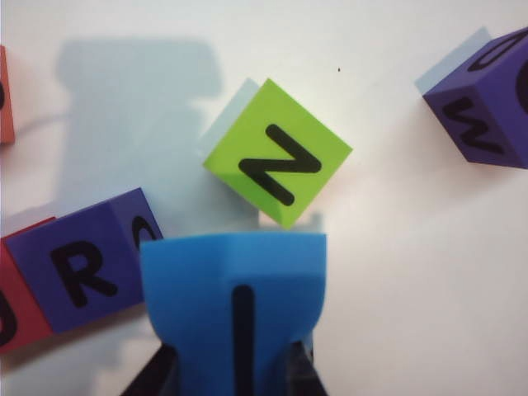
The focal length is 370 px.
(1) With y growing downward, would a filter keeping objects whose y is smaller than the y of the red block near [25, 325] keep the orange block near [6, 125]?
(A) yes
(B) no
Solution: A
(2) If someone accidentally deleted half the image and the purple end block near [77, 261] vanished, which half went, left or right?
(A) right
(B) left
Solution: B
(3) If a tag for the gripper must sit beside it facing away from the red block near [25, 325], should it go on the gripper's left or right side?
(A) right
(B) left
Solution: A
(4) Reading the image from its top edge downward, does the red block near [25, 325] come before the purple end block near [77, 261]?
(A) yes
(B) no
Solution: B
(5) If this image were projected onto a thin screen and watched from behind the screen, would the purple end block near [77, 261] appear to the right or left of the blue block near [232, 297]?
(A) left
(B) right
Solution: B
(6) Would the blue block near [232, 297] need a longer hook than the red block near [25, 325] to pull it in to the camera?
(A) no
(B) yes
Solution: A
